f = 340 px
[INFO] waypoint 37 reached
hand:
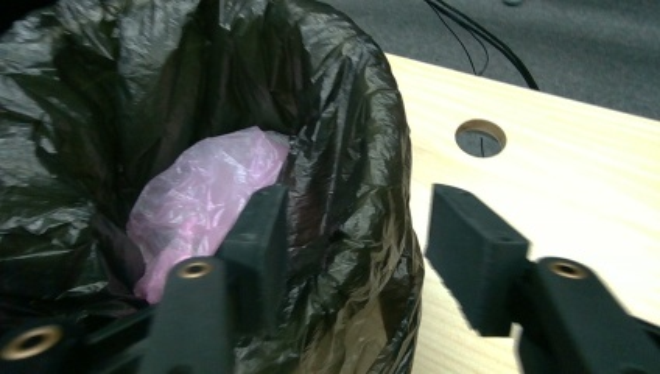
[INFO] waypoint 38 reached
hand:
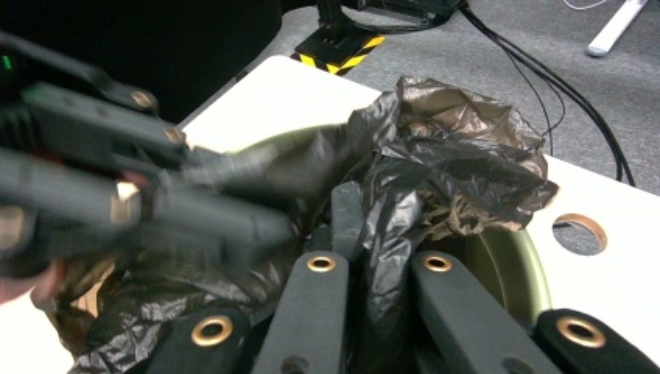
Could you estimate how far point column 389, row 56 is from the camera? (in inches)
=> It's 61.0 in away.
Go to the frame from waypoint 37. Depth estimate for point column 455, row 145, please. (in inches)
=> About 13.8 in from the camera.
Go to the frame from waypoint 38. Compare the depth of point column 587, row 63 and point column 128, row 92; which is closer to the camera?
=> Point column 128, row 92 is nearer.
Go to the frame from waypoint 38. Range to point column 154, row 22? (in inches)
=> Roughly 40.0 in from the viewpoint.
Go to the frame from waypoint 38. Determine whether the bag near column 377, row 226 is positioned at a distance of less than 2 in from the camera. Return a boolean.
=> false
